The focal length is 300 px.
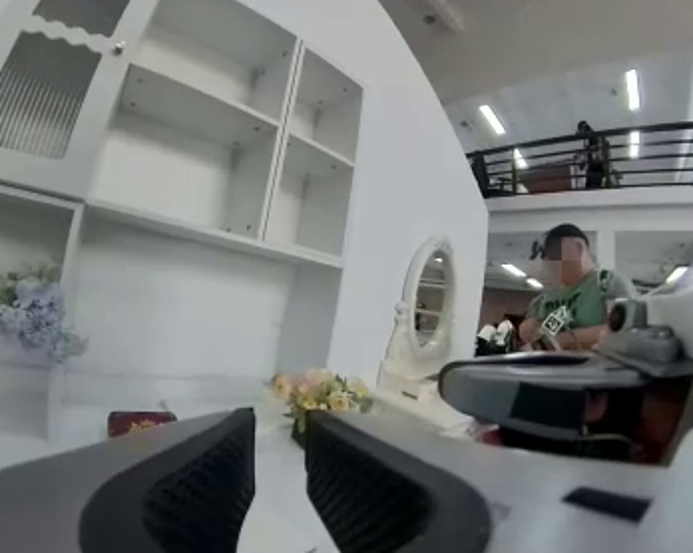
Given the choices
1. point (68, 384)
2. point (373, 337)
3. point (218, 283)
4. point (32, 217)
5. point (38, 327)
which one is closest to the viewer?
point (38, 327)

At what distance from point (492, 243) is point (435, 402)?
14.172 feet

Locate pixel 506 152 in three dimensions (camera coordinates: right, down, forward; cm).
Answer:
(263.2, -193.9, 451.9)

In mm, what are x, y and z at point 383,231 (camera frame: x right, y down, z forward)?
(177, -211, 1435)

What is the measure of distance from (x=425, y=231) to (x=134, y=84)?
5.030 ft

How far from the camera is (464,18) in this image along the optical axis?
4570 millimetres

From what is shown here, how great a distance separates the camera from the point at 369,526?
7.8cm

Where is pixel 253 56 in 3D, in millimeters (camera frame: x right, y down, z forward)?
(-275, -728, 815)

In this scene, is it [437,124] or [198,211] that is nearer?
[198,211]

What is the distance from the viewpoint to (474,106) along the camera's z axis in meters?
4.996

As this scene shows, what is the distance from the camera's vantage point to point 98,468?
5.0 cm

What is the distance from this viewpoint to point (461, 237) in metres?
2.071

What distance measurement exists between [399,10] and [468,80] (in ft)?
5.554

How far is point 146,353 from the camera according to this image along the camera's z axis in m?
0.728

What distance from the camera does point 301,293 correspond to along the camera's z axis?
1.028m

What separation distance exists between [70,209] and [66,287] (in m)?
0.150

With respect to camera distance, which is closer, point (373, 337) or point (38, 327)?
point (38, 327)

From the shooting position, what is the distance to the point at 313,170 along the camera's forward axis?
3.233 feet

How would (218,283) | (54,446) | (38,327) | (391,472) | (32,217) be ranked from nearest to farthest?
(391,472)
(38,327)
(54,446)
(32,217)
(218,283)

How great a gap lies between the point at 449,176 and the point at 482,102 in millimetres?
4249

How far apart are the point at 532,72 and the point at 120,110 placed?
5701 millimetres

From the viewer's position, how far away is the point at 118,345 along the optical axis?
66.8 cm

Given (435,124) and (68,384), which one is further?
(435,124)
